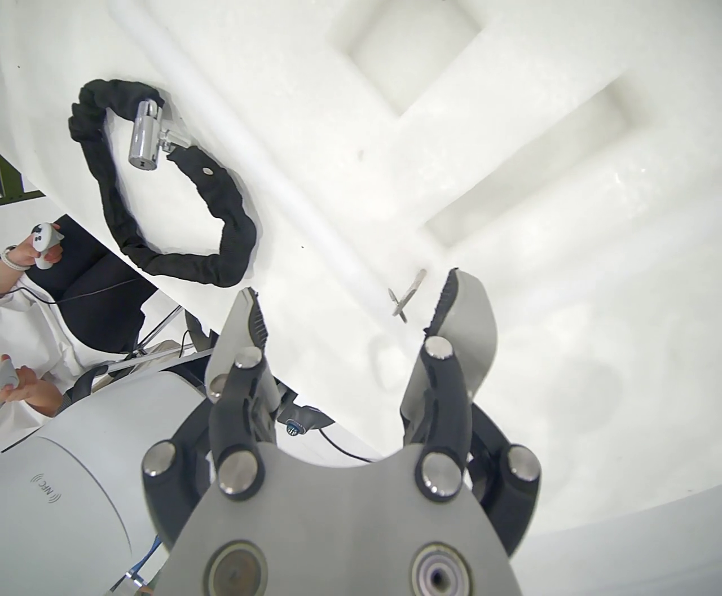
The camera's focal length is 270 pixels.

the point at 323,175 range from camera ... 14.7 centimetres
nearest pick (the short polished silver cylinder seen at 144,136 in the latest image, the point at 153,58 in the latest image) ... The point at 153,58 in the latest image
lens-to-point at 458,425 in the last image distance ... 6.8 centimetres
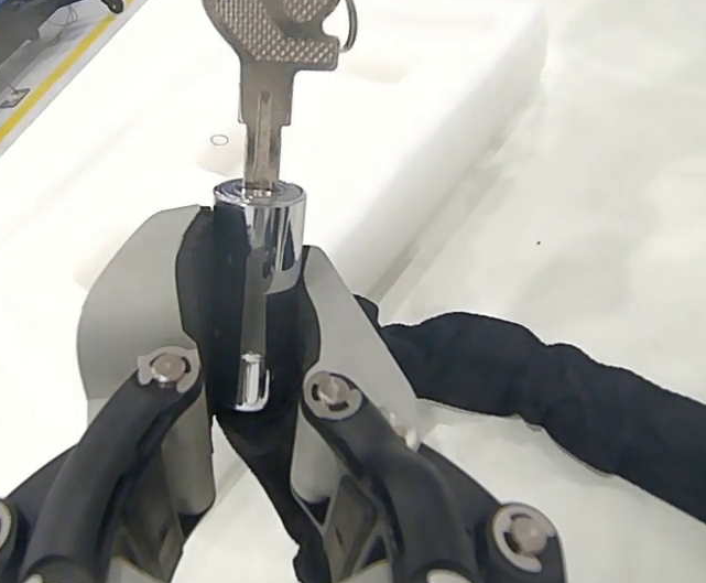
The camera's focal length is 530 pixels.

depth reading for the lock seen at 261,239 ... 10.7 centimetres
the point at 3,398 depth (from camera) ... 24.6 centimetres
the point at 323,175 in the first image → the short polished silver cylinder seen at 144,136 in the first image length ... 14.9 centimetres
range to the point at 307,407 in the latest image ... 8.9 centimetres
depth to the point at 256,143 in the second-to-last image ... 15.0 centimetres
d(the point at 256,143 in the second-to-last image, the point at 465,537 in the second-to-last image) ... 17.9 centimetres
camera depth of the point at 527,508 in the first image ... 6.2 centimetres
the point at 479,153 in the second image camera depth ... 27.8 centimetres
